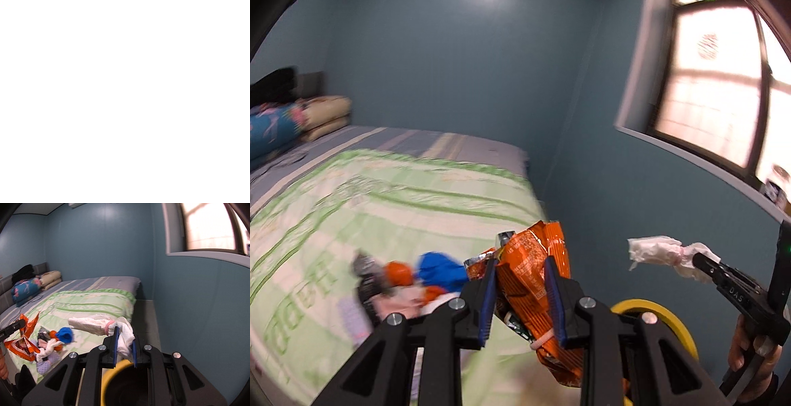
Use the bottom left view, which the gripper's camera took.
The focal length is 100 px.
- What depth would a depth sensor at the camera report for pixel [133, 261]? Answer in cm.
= 154
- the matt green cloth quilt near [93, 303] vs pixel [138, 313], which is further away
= pixel [138, 313]
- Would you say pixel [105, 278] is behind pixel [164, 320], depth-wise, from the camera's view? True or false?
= True.
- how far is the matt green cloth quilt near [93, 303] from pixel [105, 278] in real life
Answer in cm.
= 102
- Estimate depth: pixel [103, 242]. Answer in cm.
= 144
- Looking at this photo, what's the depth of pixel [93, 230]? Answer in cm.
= 134
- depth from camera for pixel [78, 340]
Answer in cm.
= 36
